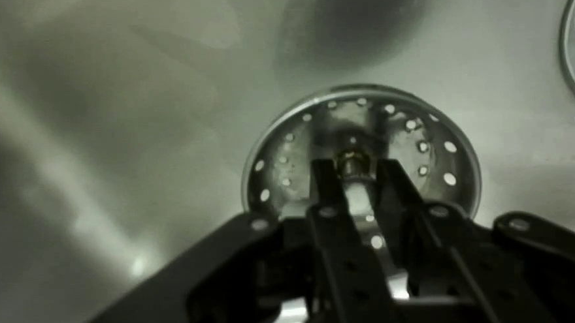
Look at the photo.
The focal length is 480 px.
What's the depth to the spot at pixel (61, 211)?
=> Roughly 28.7 centimetres.
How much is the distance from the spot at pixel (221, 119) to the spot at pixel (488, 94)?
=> Roughly 13.4 centimetres.
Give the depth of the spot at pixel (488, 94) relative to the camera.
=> Roughly 22.8 centimetres.
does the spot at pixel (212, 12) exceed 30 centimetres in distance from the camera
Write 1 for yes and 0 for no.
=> 0
